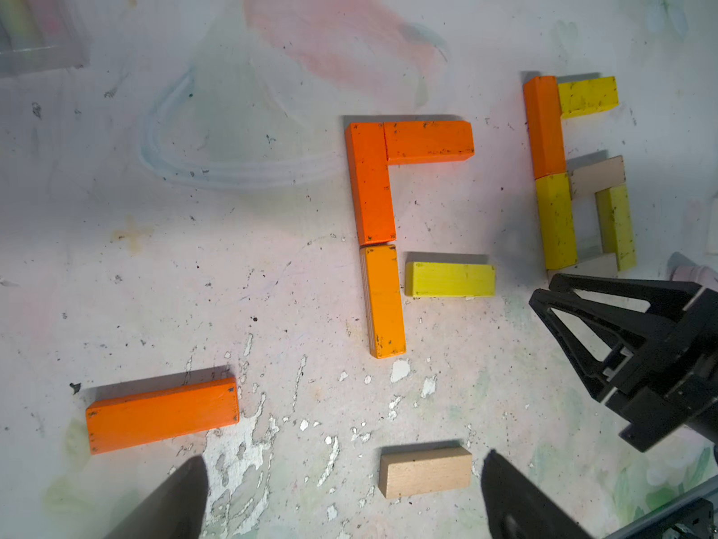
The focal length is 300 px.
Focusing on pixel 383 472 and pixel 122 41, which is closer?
pixel 122 41

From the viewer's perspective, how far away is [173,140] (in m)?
0.209

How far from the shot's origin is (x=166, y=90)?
0.208 m

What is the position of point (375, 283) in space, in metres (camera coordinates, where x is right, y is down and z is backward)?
(0.012, 0.012, -0.248)

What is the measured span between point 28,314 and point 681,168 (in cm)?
68.8

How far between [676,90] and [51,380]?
700 mm

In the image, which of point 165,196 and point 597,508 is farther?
point 597,508

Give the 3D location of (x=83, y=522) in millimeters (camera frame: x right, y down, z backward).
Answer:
(-184, 157, -181)

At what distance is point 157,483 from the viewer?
0.198 metres

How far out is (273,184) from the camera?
0.764 ft

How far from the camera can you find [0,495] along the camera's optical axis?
0.167 metres

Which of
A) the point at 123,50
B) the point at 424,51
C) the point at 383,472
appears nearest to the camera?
the point at 123,50

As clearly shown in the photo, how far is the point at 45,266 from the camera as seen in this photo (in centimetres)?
18.0

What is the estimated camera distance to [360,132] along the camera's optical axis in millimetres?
245

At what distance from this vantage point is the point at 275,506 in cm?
22.6

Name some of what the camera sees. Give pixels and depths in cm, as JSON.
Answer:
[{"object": "yellow bar", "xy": [450, 280], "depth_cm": 27.6}, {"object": "orange top bar", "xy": [428, 141], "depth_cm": 26.7}, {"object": "tan block", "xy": [425, 471], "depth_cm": 26.0}]

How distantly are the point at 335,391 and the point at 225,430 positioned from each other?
8.8 centimetres

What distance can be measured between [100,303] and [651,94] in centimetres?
60.7
